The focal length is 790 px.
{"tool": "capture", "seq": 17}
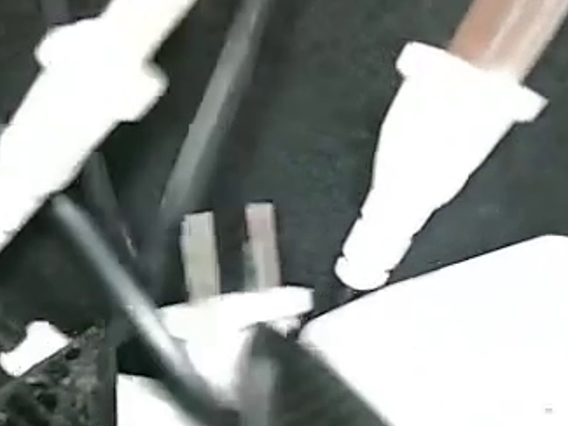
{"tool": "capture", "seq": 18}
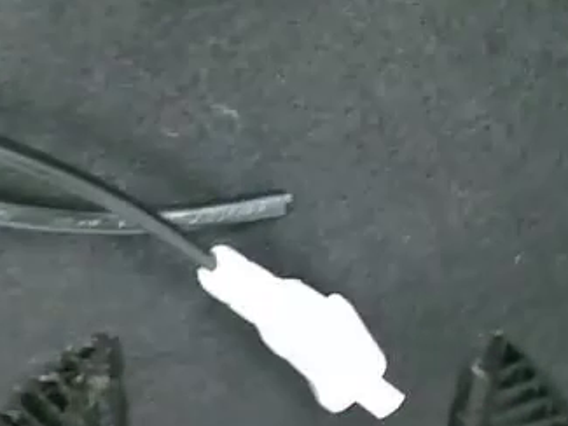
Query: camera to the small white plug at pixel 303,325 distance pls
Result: 16.2 cm
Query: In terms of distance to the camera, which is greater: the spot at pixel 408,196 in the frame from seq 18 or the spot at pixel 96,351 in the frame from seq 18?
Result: the spot at pixel 408,196 in the frame from seq 18
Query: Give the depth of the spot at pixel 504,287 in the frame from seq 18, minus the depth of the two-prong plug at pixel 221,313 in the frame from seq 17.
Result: 4.7 cm
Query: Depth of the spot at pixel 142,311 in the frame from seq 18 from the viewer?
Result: 16.2 cm
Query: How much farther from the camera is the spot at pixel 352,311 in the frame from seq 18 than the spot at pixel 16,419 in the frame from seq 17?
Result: 7.0 cm
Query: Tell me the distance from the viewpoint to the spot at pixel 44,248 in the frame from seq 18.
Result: 15.2 cm
